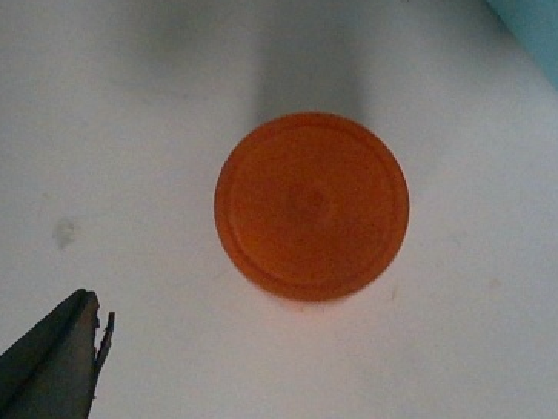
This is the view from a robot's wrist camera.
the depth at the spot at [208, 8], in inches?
9.5 inches
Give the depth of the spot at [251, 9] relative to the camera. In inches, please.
9.5 inches
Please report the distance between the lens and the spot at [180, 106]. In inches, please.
9.1 inches
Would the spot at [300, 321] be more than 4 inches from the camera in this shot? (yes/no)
yes
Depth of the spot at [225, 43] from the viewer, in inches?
9.3 inches
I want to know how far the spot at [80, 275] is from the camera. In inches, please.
8.7 inches
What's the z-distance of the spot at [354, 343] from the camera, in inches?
8.6 inches
